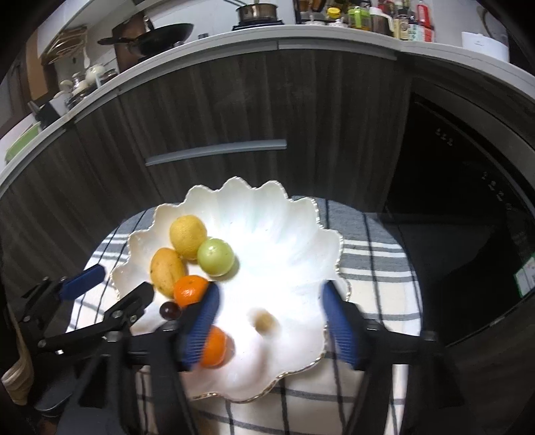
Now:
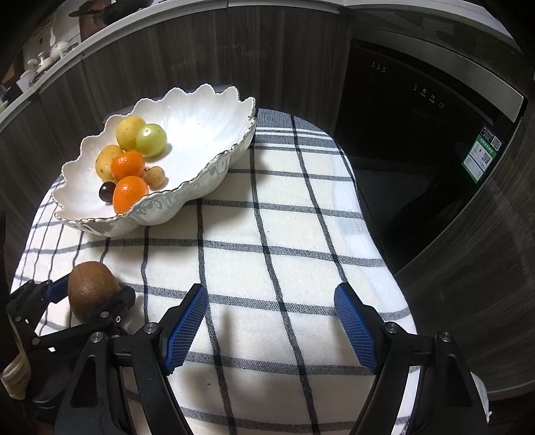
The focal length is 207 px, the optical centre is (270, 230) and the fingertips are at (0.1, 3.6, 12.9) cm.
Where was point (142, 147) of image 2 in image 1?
[206, 267]
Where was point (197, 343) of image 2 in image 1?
out of view
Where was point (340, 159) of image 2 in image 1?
[412, 289]
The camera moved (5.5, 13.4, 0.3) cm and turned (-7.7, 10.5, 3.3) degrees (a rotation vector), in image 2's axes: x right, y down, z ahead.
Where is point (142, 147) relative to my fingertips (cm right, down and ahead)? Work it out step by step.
In image 1: (206, 267)
Lens distortion: too large to triangulate
Depth ≈ 22.5 cm
Right of the camera ≈ -17.5 cm
Down from the camera ≈ -11.3 cm
From the fingertips = (right, down, depth) − fingertips = (-17.5, -11.3, 22.5) − (0.1, 3.6, 12.9) = (-17.6, -14.9, 9.6) cm
Between the fingers? no
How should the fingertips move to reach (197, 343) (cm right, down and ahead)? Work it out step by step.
In image 1: out of view, so can't triangulate
Depth ≈ 13.5 cm
Right of the camera ≈ -5.6 cm
Down from the camera ≈ 8.7 cm
From the fingertips = (right, down, depth) − fingertips = (-5.6, 8.7, 13.5) − (0.1, 3.6, 12.9) = (-5.7, 5.1, 0.6) cm
Between the fingers? no
